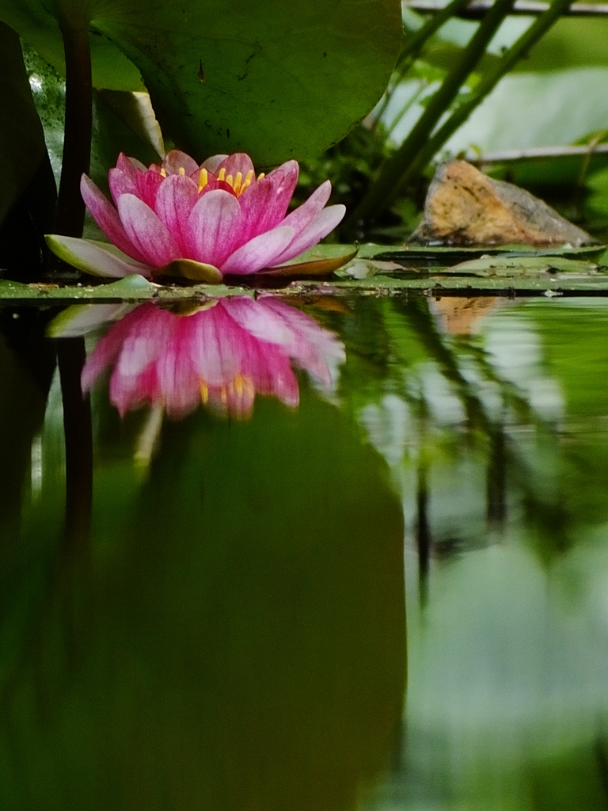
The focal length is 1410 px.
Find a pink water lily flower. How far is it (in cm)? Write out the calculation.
Pixel: (198, 218)
Opposite edges: (47, 237), (343, 208)
Span in pixels = √((343 − 47)² + (237 − 208)²) = 297 px
Real span ≈ 11.5 cm
Depth = focal length × real span ÷ span in pixels = 1410 × 11.5 ÷ 297 = 54.6 cm
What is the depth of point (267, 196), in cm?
54.1
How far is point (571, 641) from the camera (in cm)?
26.3
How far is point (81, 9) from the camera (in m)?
0.536
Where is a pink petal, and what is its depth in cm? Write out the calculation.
Pixel: (95, 257)
Opposite edges: (46, 241), (150, 274)
Span in pixels = √((150 − 46)² + (274 − 241)²) = 109 px
Real span ≈ 4.2 cm
Depth = focal length × real span ÷ span in pixels = 1410 × 4.2 ÷ 109 = 54.3 cm
